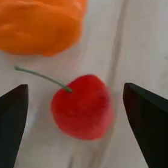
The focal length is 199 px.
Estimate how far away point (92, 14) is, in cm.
17.0
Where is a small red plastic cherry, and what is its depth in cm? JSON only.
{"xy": [82, 107], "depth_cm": 11.2}
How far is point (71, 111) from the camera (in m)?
0.113
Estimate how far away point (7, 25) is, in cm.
11.0
